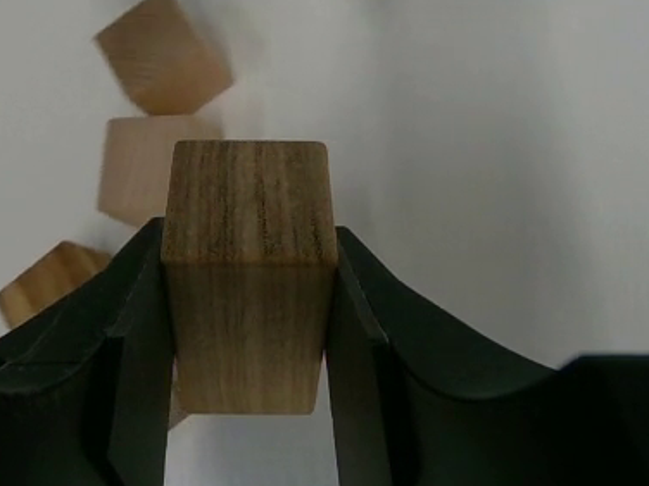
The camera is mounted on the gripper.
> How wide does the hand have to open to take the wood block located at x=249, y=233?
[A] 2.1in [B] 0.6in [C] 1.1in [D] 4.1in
C
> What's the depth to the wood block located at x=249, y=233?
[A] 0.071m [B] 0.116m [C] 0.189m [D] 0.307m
B
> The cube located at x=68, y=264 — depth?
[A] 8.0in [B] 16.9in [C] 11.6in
A
